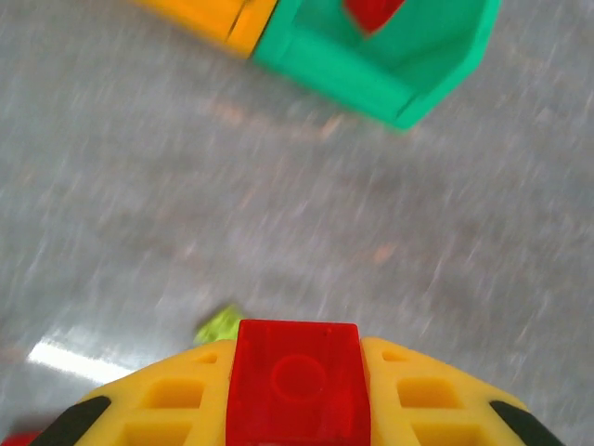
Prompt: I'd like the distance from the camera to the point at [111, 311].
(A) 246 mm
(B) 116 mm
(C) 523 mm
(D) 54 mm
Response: A

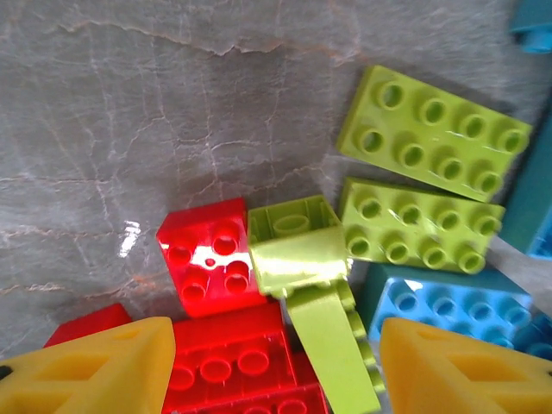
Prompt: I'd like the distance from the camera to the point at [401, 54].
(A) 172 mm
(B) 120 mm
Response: B

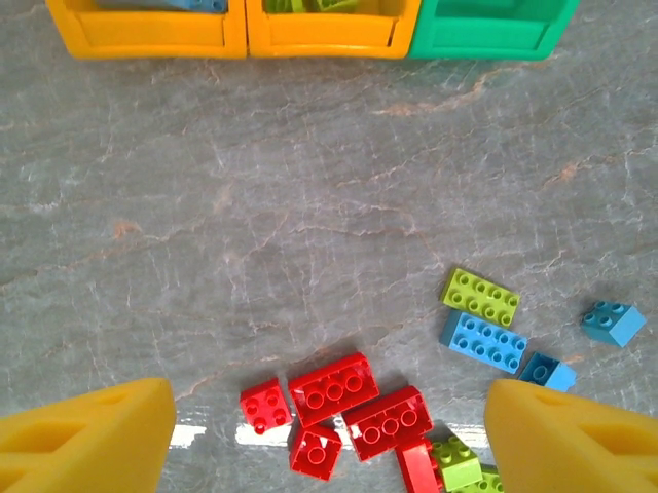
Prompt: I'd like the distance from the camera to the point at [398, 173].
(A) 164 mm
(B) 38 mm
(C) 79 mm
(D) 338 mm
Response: D

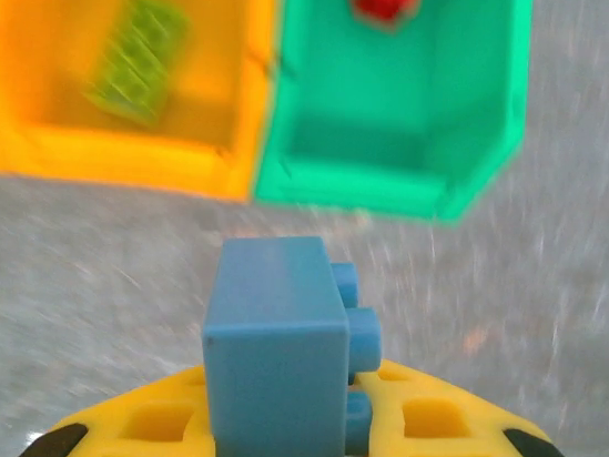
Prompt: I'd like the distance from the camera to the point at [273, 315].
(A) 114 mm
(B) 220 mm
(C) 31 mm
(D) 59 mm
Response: D

